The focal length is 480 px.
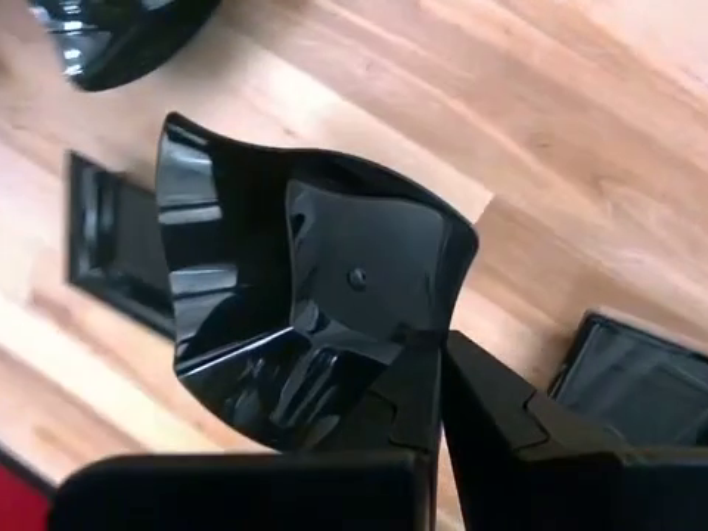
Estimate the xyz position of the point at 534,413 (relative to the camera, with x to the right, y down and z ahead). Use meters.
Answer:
(0.025, 0.021, 0.065)

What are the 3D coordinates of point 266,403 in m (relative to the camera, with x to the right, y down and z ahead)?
(-0.024, 0.038, 0.135)

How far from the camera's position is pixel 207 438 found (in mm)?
241

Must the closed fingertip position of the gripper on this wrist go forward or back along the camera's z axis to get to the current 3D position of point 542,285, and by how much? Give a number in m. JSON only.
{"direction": "forward", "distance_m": 0.039}

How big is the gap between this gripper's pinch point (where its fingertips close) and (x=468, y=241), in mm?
27

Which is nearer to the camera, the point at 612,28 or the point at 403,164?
the point at 612,28

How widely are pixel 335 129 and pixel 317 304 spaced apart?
0.192 ft

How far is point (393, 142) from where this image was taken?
0.15 m

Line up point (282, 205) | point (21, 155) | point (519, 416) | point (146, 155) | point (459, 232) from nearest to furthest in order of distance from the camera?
1. point (519, 416)
2. point (459, 232)
3. point (282, 205)
4. point (146, 155)
5. point (21, 155)

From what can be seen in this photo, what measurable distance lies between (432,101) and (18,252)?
0.21m

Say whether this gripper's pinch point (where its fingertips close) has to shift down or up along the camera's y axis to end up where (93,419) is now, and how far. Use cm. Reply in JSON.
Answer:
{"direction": "down", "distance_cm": 6.5}

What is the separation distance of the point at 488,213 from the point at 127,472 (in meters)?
0.13

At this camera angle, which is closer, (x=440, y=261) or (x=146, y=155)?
(x=440, y=261)

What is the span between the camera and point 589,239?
136mm

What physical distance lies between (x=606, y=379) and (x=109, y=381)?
0.760 feet

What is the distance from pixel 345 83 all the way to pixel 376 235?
0.181ft

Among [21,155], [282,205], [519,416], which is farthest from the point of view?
[21,155]

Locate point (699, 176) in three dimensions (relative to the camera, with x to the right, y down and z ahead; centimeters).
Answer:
(9.2, -2.4, 11.9)

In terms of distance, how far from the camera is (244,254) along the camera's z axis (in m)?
0.14

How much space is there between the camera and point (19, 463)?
0.33 metres

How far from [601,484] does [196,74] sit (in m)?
0.17

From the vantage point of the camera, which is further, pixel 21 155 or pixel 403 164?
pixel 21 155

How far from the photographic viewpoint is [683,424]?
0.472ft

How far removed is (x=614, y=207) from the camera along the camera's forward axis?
5.12 inches

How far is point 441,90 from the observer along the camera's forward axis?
137 millimetres

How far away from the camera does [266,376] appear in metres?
0.14

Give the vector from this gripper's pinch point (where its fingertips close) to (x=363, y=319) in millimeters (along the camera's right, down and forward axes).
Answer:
(-18, -5, 18)
